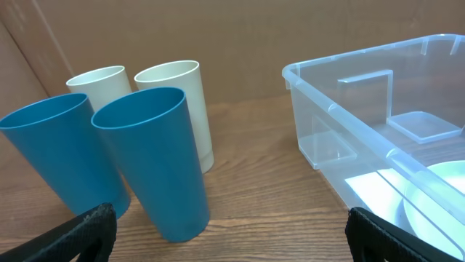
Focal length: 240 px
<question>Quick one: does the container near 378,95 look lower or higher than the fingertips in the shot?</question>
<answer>Higher</answer>
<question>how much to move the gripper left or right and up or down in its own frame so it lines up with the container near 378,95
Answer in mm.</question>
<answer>248 millimetres right and 48 millimetres down</answer>
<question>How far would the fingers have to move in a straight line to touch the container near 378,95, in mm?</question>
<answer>Approximately 404 millimetres</answer>
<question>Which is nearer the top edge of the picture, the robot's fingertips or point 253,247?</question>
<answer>The robot's fingertips</answer>
